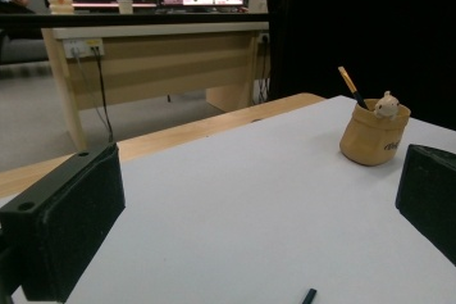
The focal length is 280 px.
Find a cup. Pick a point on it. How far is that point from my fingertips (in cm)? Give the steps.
Where the fingertips would meet: at (255, 155), depth ≈ 11.2 cm
Cup: at (373, 134), depth ≈ 37.9 cm
Forward = object depth − fingertip depth = 37.9 − 11.2 = 26.7 cm
Right of the fingertips ≈ 18.6 cm
Down from the fingertips ≈ -2.4 cm
Straight-line distance = √(forward² + right² + down²) = √(26.7² + 18.6² + (-2.4)²) = 32.6 cm
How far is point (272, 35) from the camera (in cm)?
151.4
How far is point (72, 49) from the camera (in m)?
1.290
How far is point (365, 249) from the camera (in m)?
0.270
